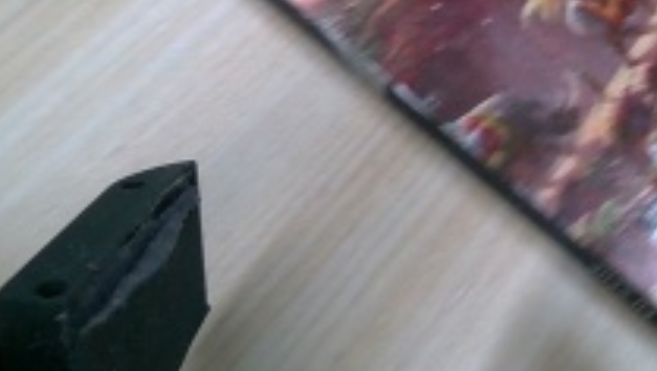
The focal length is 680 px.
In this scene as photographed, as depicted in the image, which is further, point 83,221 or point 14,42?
point 14,42

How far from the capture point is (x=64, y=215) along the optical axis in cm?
11.9

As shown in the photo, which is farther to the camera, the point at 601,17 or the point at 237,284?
the point at 601,17

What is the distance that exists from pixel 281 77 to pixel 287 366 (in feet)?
0.18

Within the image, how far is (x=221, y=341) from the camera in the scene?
111 millimetres

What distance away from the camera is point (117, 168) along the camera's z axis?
0.12m

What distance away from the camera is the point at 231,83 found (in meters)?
0.13

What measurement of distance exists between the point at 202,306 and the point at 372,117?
0.180ft

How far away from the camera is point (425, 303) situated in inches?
4.52

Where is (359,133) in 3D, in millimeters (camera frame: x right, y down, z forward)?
(6, -10, 128)

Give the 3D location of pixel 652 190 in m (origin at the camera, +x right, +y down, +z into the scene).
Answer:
(0.059, 0.001, 0.119)

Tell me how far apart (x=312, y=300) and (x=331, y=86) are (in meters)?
0.04

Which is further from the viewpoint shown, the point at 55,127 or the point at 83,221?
the point at 55,127

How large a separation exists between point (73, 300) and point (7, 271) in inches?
2.28

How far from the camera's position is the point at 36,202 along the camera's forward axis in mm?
119

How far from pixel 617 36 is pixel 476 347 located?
0.230ft

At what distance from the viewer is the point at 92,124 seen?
126mm

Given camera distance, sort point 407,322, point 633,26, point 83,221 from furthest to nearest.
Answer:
point 633,26 → point 407,322 → point 83,221

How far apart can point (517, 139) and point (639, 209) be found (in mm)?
25

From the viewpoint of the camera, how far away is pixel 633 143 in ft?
0.40

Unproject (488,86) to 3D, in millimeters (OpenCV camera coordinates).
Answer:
(30, -19, 126)

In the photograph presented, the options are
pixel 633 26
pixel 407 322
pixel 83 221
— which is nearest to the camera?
pixel 83 221

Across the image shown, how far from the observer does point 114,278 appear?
0.07 meters
